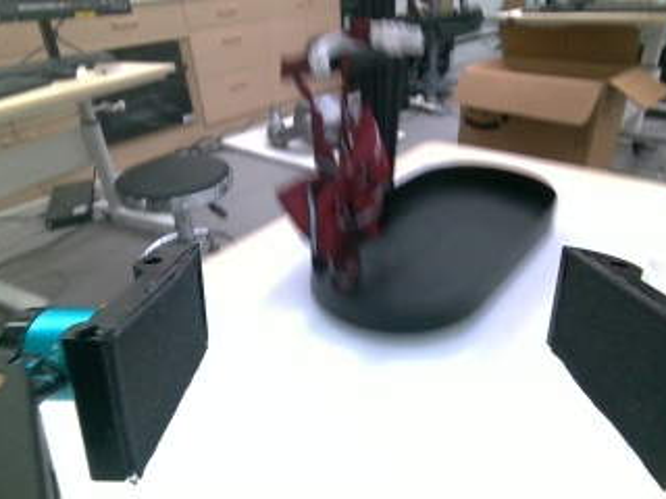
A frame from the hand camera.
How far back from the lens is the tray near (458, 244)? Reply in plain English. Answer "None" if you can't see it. The tray near (458, 244) sits about 17.2 inches away.
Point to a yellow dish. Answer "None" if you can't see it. None
